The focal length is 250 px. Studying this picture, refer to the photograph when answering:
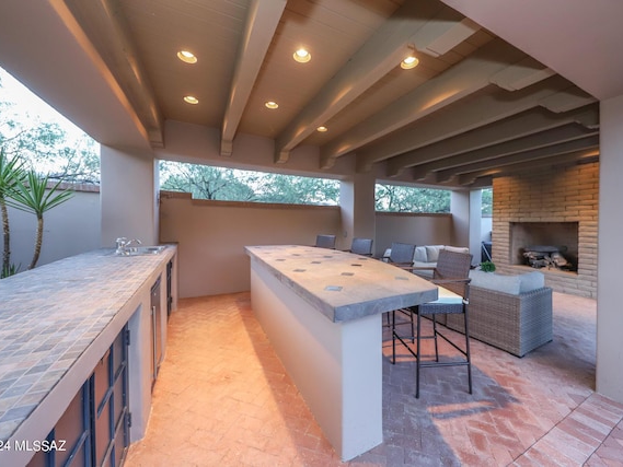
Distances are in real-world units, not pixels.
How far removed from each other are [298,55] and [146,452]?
113 inches

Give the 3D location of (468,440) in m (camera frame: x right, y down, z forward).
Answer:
(0.89, 1.17, 1.39)

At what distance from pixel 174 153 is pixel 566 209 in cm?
671

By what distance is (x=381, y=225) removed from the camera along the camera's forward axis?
6.10 metres

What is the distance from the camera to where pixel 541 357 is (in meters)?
2.23

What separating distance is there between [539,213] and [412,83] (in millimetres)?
4417

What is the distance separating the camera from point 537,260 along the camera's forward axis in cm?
500

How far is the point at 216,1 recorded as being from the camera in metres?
1.64

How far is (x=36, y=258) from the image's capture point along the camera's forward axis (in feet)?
8.60

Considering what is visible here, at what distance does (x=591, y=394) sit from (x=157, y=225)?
4894mm

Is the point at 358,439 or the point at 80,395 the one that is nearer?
the point at 80,395

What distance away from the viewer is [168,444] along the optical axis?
1.41 meters

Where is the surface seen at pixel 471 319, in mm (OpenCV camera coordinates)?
(1671, 900, 2561)

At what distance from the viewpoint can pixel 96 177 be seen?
15.8 feet

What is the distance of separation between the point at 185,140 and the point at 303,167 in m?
1.87

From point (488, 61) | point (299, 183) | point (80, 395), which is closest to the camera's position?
point (80, 395)

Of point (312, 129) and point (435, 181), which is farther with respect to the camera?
point (435, 181)

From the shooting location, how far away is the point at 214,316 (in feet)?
11.1

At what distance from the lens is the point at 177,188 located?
717 cm

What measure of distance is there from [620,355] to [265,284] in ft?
9.31

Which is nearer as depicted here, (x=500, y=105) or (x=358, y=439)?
(x=358, y=439)

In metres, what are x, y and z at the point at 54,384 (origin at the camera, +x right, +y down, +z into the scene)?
(-0.55, 0.32, 0.56)

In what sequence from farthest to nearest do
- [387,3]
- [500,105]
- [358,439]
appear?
[500,105], [387,3], [358,439]
